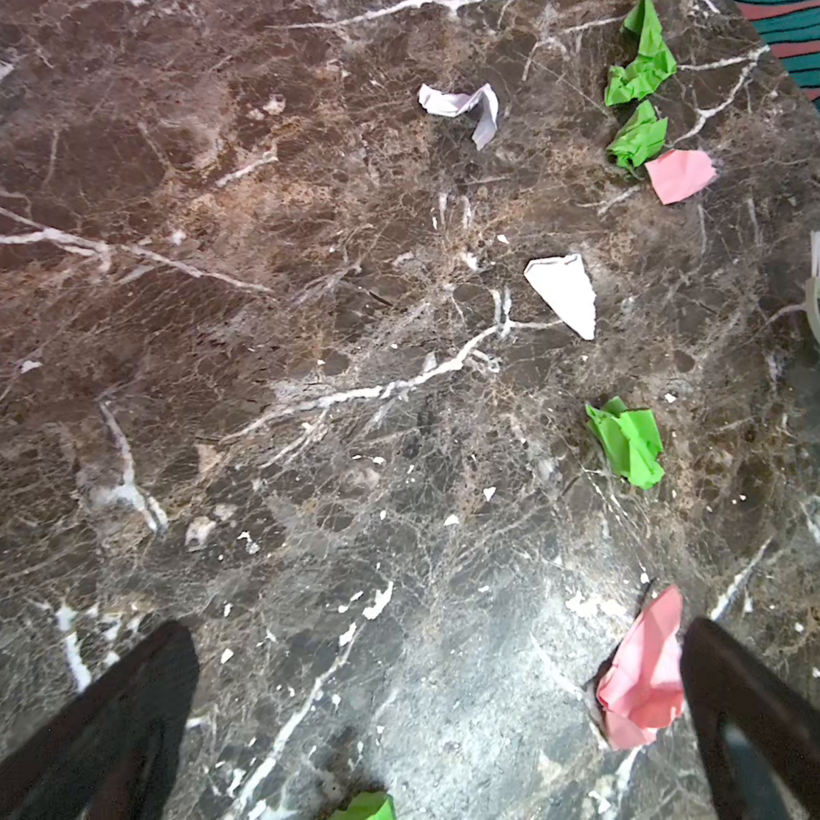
Hey, if I nudge the gripper 25 centimeters forward, are the fingertips going to end up short of the creased pink scrap at (680, 173)?
1: Yes
2: No

1

Left or right: in which direction does the creased pink scrap at (680, 173) need to move to be horizontally centred, with the camera kept still?
1: left
2: right

1

In this image, should the gripper shift left or right to narrow the gap between itself and the white scrap at (558, 278)?
1: right
2: left

1

